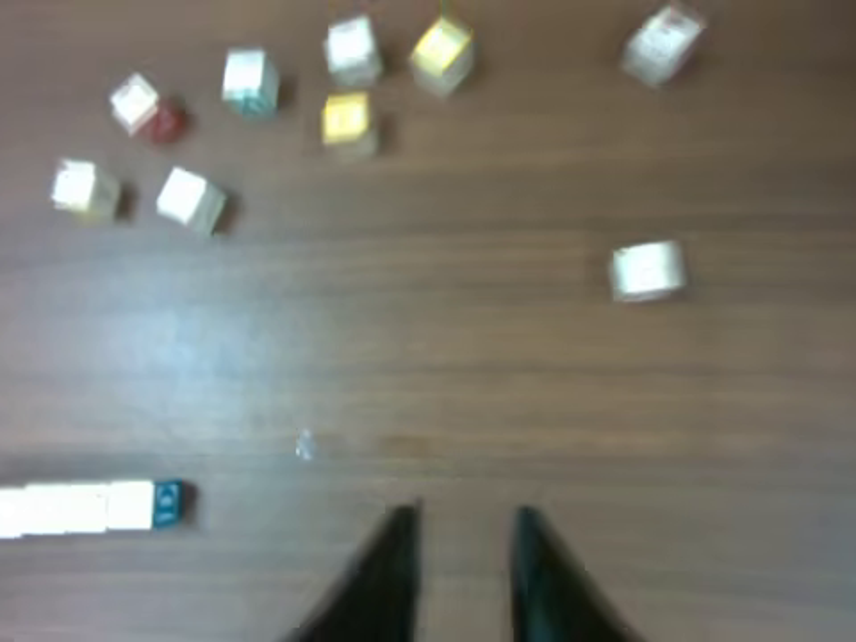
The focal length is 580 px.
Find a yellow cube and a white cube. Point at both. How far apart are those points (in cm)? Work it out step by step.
Yellow cube: pixel (444, 50), depth ≈ 42.4 cm
White cube: pixel (658, 47), depth ≈ 40.6 cm
Gap in the image plane ≈ 15.2 cm
Depth gap = 42.4 - 40.6 = 1.8 cm
Distance = √(gap in the image plane² + depth gap²) = √(15.2² + 1.8²) = 15.3 cm
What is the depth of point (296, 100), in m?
0.461
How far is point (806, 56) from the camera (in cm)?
42.7
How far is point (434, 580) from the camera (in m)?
0.372
